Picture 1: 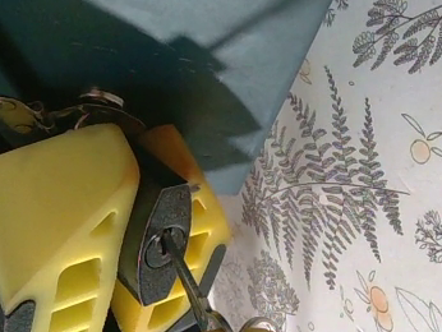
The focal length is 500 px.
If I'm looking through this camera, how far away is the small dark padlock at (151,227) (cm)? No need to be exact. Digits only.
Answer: 10
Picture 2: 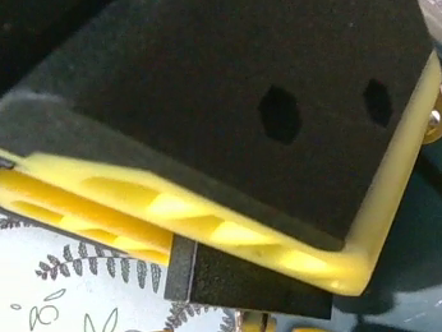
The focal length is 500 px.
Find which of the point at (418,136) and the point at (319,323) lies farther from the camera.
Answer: point at (319,323)
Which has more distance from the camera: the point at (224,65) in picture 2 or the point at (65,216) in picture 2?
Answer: point at (65,216) in picture 2
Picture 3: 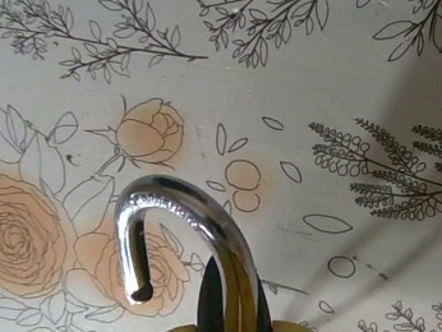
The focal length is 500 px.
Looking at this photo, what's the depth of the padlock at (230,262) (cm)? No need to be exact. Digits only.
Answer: 8
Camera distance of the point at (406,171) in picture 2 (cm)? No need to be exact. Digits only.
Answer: 7
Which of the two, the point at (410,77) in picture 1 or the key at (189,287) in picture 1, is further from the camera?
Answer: point at (410,77) in picture 1
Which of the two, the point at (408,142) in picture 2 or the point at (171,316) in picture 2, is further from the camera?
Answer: point at (171,316) in picture 2
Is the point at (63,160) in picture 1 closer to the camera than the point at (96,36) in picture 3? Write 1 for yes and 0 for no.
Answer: 1
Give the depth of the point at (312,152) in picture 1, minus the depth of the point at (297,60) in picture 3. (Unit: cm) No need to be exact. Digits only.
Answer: 11
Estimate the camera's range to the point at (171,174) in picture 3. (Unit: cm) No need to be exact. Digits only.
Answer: 13
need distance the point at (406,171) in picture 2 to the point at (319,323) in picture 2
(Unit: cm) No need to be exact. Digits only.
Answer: 5
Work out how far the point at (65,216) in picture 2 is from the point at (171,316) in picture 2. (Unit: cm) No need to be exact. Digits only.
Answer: 10
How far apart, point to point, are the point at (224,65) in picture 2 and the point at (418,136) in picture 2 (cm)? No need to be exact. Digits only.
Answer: 4
